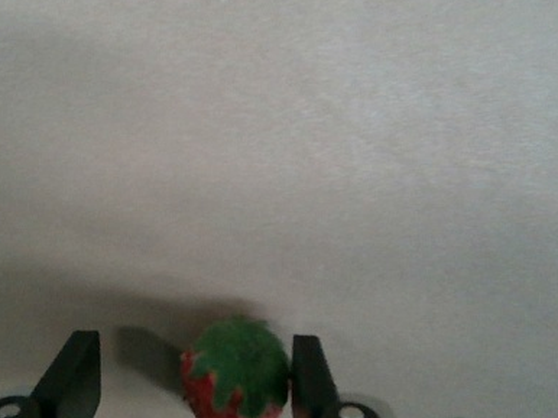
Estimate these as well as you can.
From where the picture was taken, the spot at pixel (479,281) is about 18cm away.
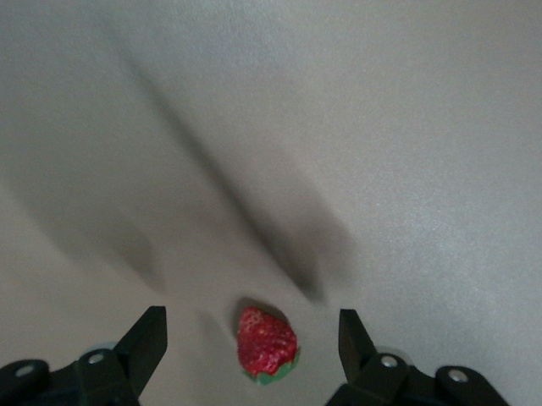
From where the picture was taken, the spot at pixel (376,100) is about 15cm away.
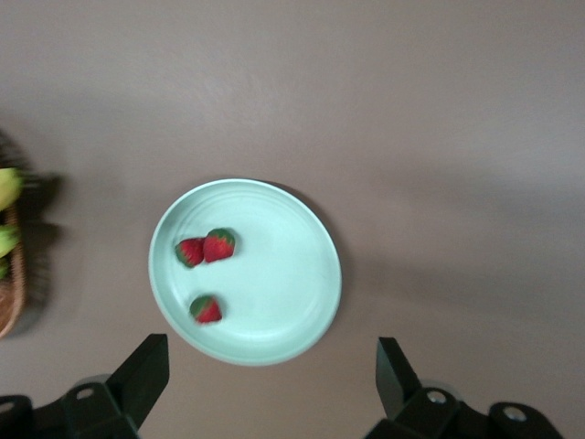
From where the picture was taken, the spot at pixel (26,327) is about 44cm away.
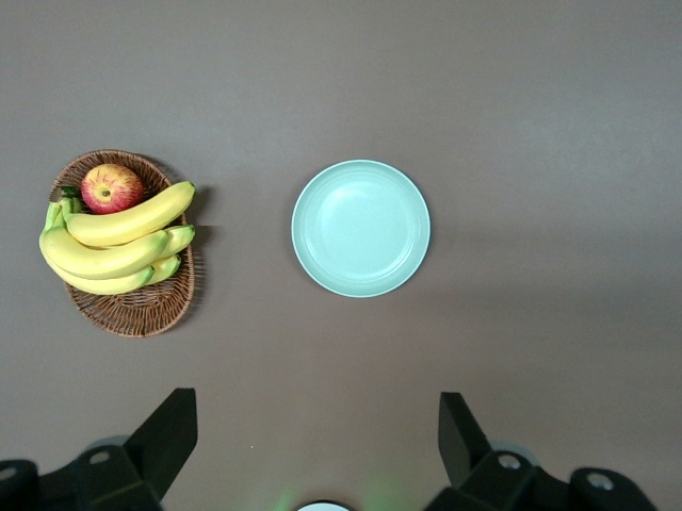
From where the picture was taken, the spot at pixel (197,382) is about 67cm away.
